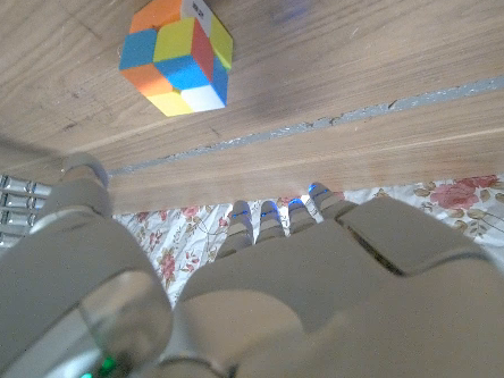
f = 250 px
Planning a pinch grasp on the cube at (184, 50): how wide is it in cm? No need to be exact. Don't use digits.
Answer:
three centimetres
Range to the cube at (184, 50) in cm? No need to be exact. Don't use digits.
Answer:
fourteen centimetres
